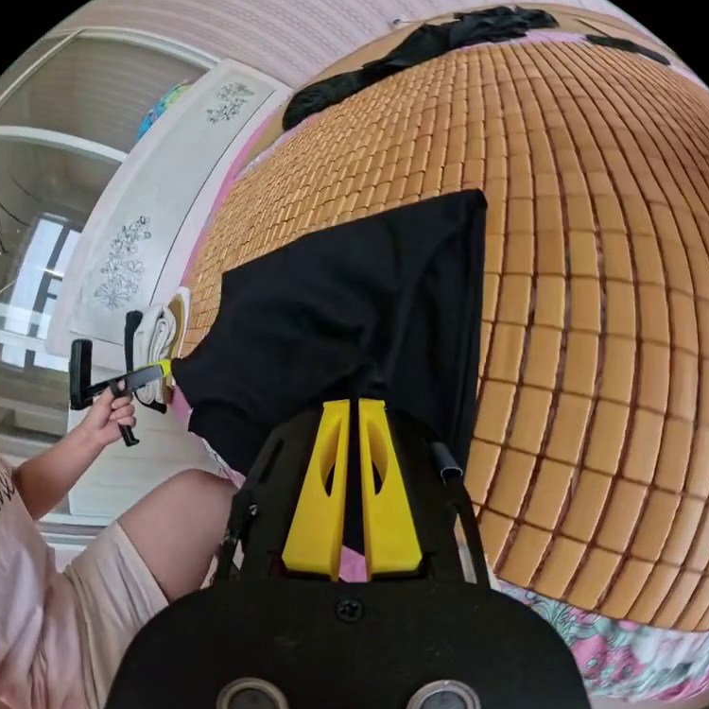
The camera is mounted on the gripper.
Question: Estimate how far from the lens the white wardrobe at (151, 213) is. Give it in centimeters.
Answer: 84.2 centimeters.

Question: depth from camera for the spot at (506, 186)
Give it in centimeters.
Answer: 18.2 centimeters.

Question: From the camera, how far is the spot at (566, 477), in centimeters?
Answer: 10.3 centimeters.

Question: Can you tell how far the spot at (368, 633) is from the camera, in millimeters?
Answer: 30 millimeters.

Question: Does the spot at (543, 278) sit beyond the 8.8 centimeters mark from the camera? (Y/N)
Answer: Y.

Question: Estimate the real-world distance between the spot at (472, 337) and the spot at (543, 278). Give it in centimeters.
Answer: 6.5 centimeters.

